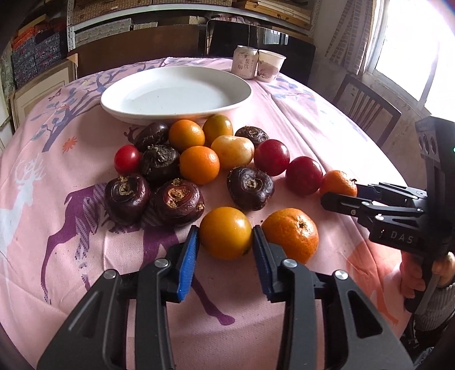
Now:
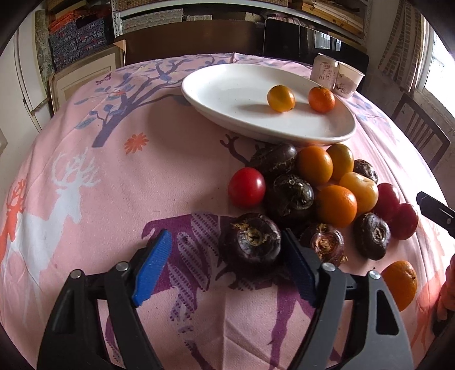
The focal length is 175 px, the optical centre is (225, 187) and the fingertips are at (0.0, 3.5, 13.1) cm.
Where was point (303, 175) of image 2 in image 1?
[172, 144]
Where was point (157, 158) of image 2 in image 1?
[80, 152]
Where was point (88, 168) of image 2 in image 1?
[38, 168]
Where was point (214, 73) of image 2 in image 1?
[131, 81]
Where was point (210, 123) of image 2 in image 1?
[119, 122]
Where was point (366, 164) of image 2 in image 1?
[252, 128]
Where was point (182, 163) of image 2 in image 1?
[95, 153]
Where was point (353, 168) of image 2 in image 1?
[235, 132]
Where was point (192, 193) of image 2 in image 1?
[97, 171]
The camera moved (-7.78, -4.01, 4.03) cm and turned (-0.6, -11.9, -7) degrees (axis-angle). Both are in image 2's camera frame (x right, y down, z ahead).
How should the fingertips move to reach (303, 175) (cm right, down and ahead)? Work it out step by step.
In image 1: (172, 144)
Lens distortion: too large to triangulate
Estimated depth ≈ 13.6 cm
Right of the camera ≈ 6.6 cm
Down from the camera ≈ -1.0 cm
Offset = (right, down, depth) - fingertips = (6.6, -1.0, 13.6) - (0.0, 3.5, 13.1) = (6.6, -4.5, 0.5) cm
Would closing now pinch that exact spot? no
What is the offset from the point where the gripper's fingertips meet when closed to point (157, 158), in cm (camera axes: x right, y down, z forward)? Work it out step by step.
In image 1: (80, 152)
Lens distortion: too large to triangulate
Estimated depth ≈ 16.5 cm
Right of the camera ≈ -6.8 cm
Down from the camera ≈ -2.9 cm
Offset = (right, down, depth) - fingertips = (-6.8, -2.9, 16.5) - (0.0, 3.5, 13.1) = (-6.8, -6.4, 3.4) cm
Would closing now pinch that exact spot? no
